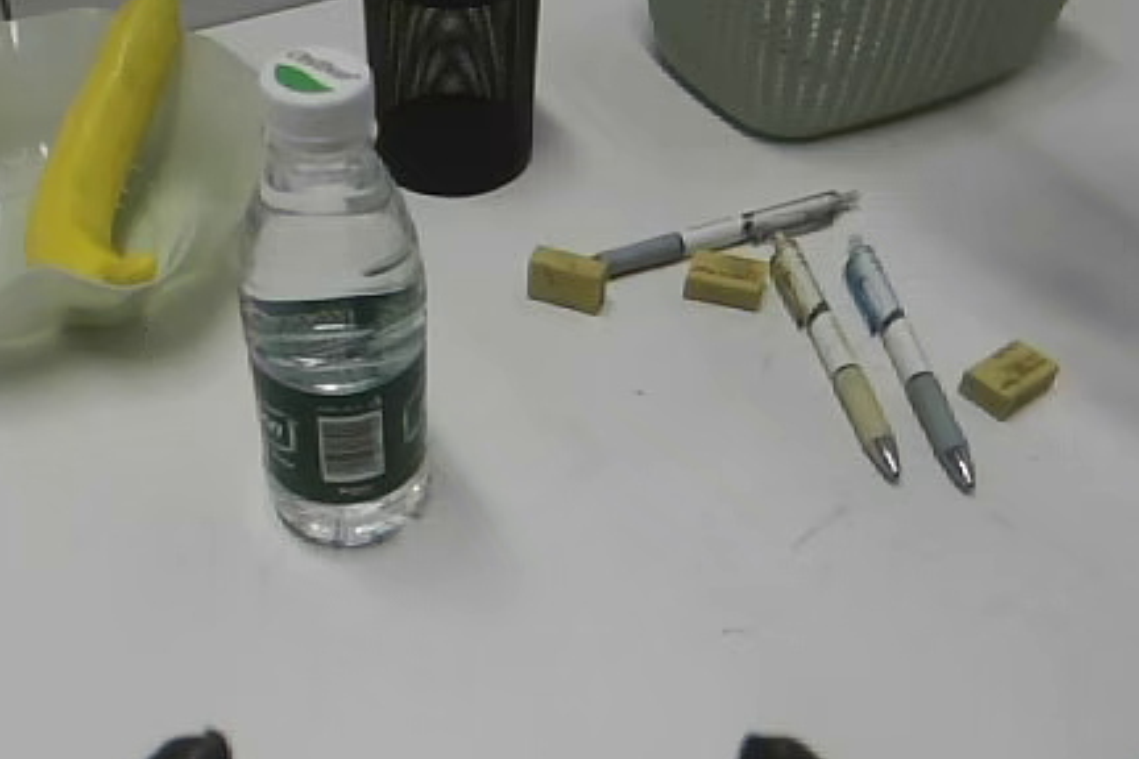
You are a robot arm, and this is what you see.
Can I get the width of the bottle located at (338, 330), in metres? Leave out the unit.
0.056
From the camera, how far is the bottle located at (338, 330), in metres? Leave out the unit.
0.385
